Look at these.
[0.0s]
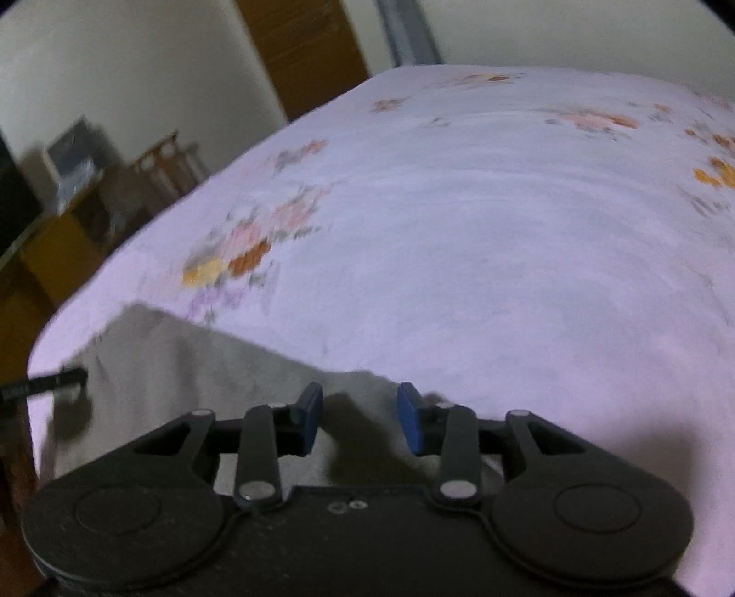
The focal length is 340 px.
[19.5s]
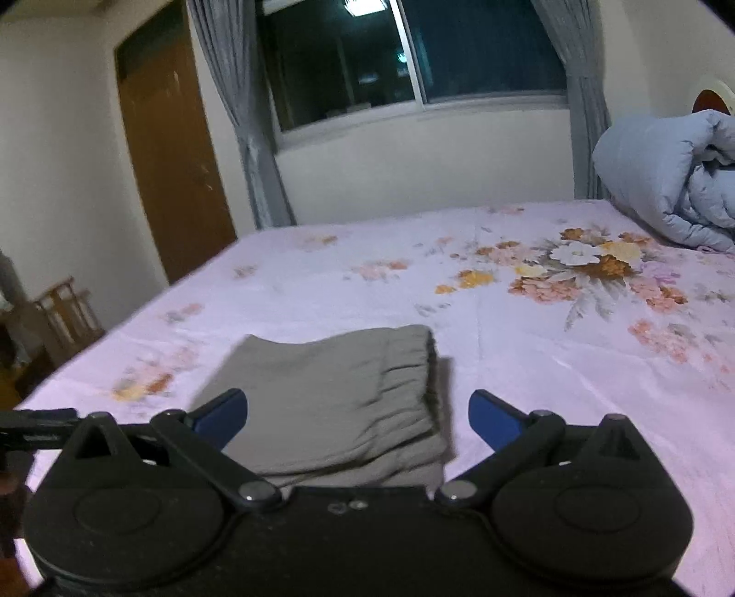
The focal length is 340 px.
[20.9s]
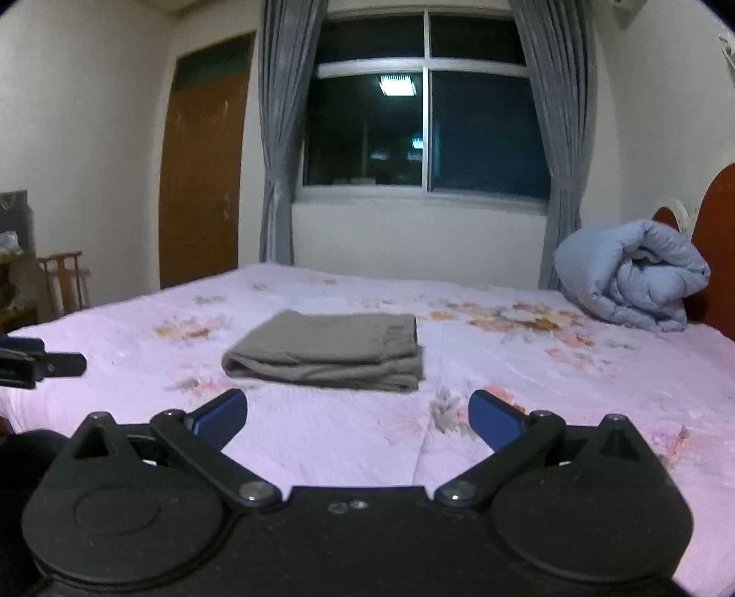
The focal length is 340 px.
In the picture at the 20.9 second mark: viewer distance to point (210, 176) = 2.117 m
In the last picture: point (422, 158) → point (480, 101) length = 0.536 m
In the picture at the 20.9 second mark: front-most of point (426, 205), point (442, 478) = Point (442, 478)
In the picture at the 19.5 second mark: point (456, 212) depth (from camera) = 1.054 m
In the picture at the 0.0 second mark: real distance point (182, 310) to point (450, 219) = 0.293 m
